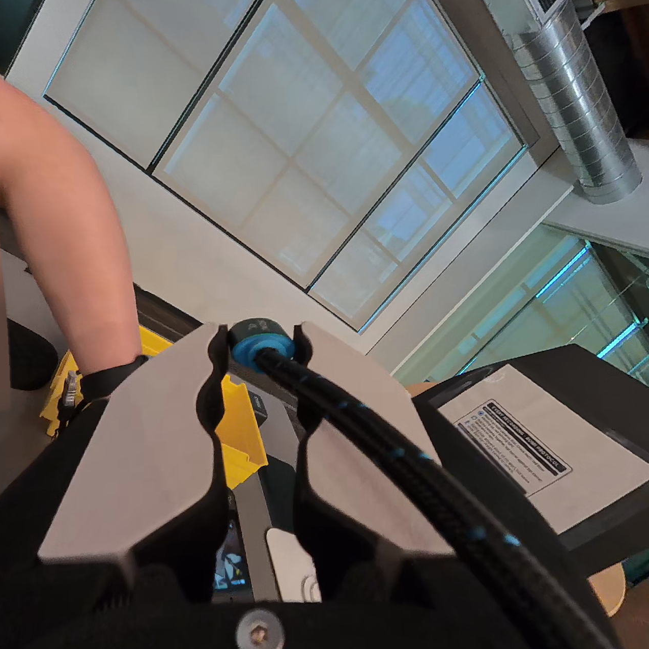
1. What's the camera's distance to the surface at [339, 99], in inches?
About 120.1 in.
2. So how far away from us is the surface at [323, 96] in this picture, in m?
About 3.009 m.
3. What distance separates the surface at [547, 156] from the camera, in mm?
About 3800 mm.
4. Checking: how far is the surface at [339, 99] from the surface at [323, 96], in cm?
About 11.5 cm.
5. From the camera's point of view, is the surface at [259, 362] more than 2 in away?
Yes.
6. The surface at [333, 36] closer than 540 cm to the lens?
Yes.
